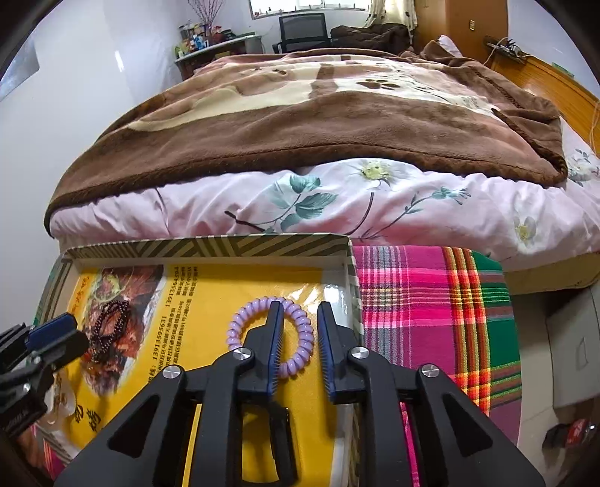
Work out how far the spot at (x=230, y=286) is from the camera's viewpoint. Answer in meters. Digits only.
0.160
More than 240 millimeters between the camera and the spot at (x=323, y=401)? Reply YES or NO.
NO
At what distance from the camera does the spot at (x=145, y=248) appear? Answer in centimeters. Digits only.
16.3
